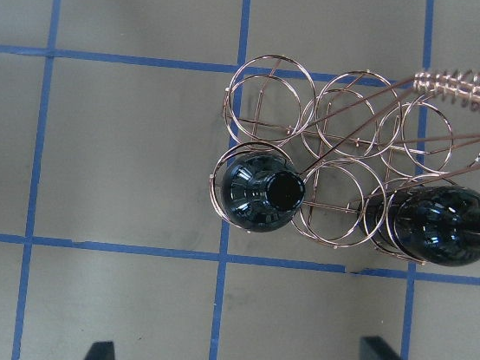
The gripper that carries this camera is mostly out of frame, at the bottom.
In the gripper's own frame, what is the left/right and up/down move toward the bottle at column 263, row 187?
right: 1.0 in, then up: 2.3 in
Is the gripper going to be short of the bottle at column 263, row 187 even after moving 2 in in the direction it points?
yep
